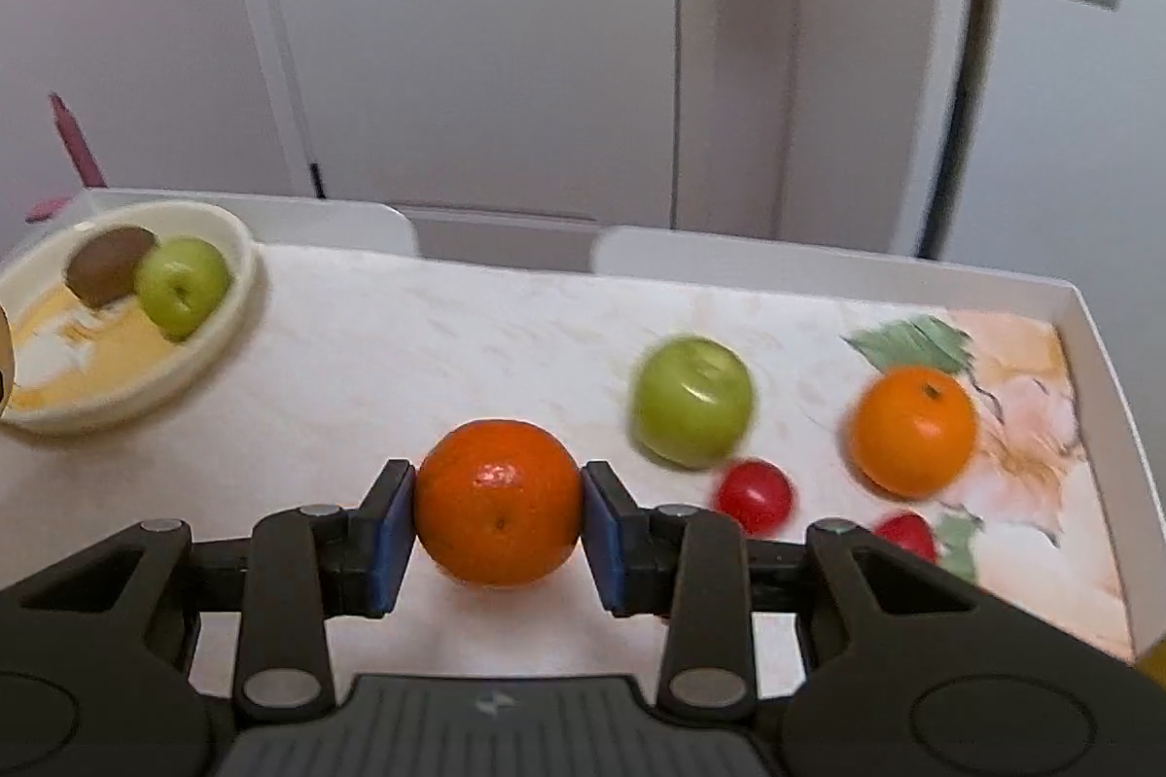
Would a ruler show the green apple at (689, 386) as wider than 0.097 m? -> no
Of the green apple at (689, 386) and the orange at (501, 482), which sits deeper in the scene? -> That's the green apple.
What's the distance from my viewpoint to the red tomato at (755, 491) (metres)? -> It's 0.254 m away.
